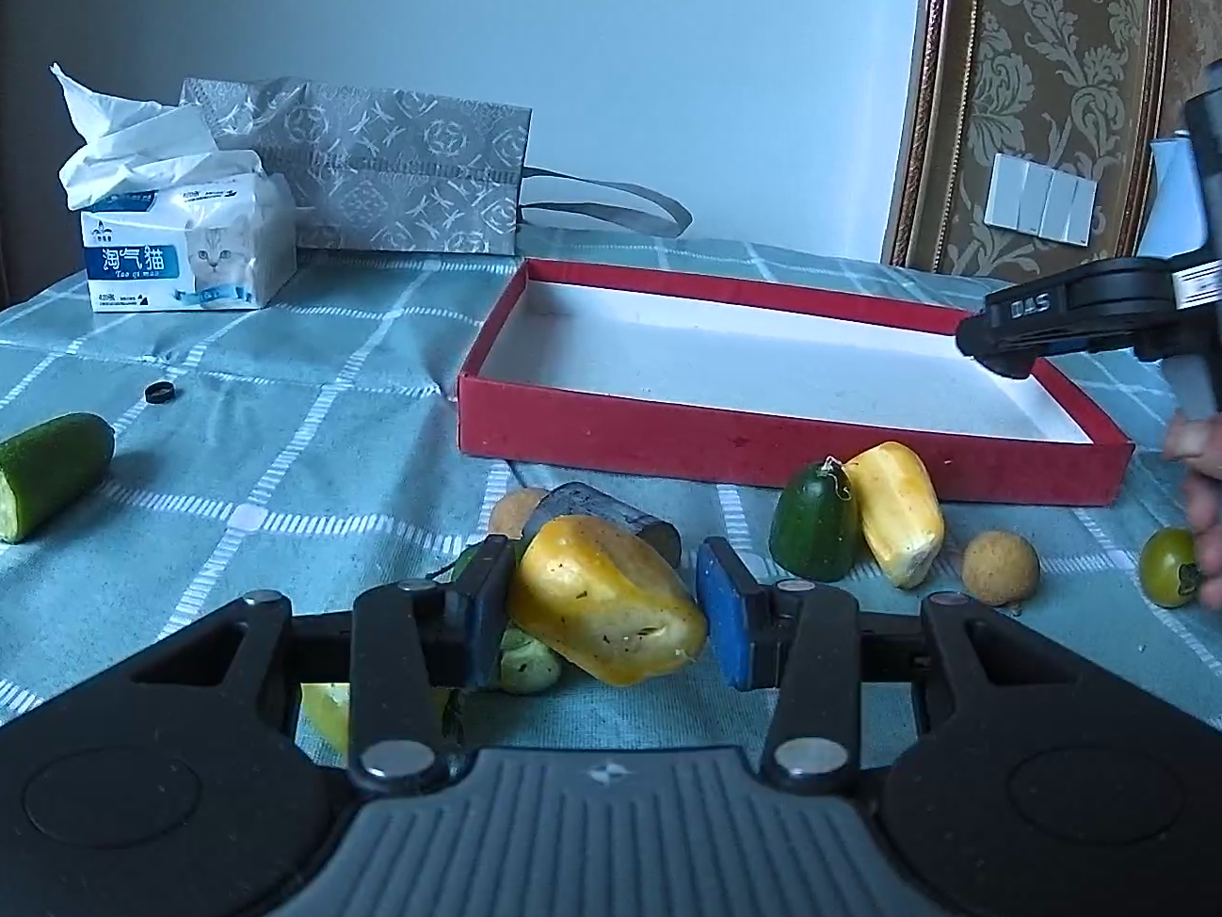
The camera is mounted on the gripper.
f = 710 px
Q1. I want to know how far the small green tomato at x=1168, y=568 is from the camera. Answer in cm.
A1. Maybe 20.6 centimeters.

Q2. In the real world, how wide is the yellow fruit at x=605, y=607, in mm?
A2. The yellow fruit at x=605, y=607: about 40 millimeters.

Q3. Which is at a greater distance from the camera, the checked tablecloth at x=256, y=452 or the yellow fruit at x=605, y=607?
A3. The checked tablecloth is deeper.

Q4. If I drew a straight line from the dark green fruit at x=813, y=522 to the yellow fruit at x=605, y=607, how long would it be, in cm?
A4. They're about 11.3 centimeters apart.

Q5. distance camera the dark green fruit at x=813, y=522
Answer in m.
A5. 0.219 meters, roughly.

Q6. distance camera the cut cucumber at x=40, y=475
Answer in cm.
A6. I'd say 18.9 centimeters.

